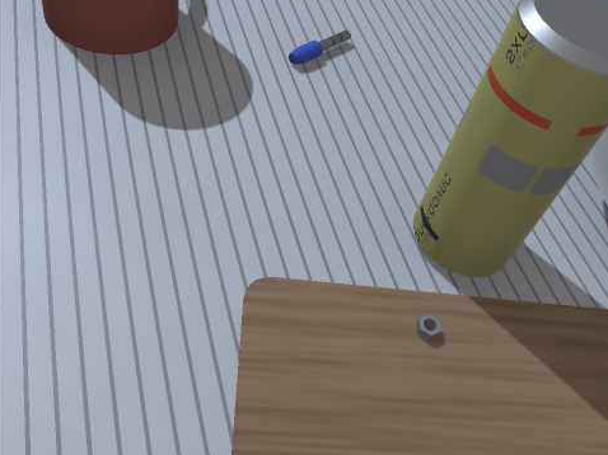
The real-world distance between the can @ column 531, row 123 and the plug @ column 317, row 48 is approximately 7.5 inches.
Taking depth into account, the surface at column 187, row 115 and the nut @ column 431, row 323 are 6.8 inches apart.
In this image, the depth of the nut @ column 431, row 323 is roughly 11.3 inches.
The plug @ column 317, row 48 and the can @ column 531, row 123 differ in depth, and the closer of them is the can.
